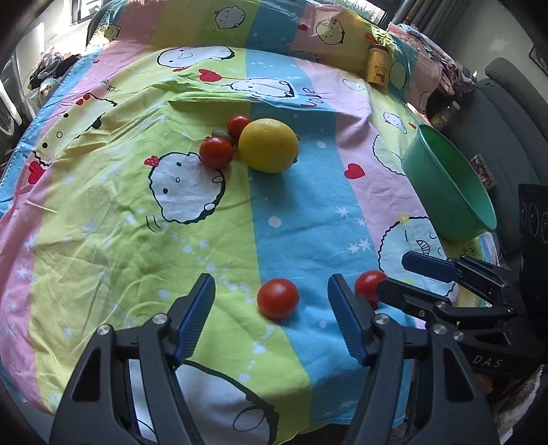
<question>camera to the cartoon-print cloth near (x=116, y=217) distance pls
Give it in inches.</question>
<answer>Roughly 4.9 inches</answer>
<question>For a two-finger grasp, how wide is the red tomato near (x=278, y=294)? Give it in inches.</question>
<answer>Roughly 1.1 inches</answer>
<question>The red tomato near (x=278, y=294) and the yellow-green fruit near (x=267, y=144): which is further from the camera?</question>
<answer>The yellow-green fruit</answer>
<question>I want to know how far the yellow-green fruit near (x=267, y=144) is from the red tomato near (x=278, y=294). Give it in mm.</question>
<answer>Roughly 120 millimeters</answer>
